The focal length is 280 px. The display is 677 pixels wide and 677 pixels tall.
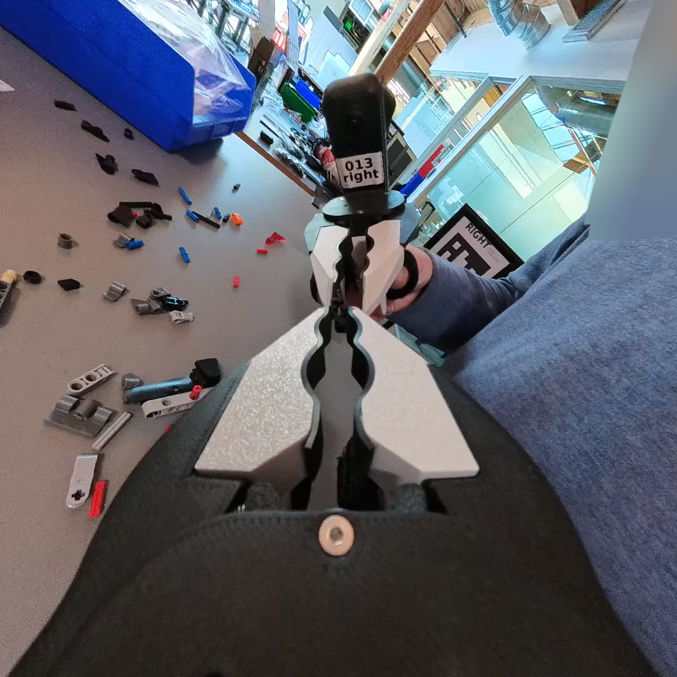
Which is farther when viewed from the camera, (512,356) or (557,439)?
(512,356)

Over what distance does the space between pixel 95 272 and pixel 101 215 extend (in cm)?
6.7

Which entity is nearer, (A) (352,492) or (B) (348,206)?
(A) (352,492)

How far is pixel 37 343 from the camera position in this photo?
0.16 meters

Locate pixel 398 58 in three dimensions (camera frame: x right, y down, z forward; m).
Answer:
(0.642, -2.990, 3.035)

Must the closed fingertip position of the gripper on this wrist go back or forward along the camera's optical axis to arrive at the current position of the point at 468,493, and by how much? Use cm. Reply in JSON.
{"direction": "back", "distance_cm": 9.3}

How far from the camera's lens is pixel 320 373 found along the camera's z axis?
0.11 metres

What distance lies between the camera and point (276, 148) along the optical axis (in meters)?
1.48

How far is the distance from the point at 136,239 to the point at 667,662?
416mm

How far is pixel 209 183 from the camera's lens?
0.38 metres

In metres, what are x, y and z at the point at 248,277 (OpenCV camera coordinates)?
(-0.102, -0.069, 0.320)

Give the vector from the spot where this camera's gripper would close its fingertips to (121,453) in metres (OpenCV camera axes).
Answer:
(-0.122, 0.080, 0.007)

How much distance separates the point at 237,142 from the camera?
0.52 metres

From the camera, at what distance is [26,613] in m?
0.11

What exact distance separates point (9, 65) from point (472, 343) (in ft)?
1.75

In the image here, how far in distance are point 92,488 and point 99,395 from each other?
0.05m

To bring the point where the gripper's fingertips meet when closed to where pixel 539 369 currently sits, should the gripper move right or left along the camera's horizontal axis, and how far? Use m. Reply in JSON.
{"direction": "right", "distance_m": 0.155}

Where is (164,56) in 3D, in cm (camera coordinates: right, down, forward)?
(-17.8, -28.8, 29.0)

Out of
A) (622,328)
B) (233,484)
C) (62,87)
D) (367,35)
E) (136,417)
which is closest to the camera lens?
(233,484)

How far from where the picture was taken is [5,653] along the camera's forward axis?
4.11 inches

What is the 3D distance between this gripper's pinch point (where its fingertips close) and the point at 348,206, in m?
0.14

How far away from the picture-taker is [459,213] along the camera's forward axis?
2.832 ft

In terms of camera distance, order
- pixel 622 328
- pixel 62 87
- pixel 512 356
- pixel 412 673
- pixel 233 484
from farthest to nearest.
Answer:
1. pixel 62 87
2. pixel 512 356
3. pixel 622 328
4. pixel 233 484
5. pixel 412 673

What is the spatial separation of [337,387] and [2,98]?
0.39 m

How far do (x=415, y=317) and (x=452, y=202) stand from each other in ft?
12.57

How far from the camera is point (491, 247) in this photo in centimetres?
82.4

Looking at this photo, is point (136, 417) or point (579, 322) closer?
point (136, 417)
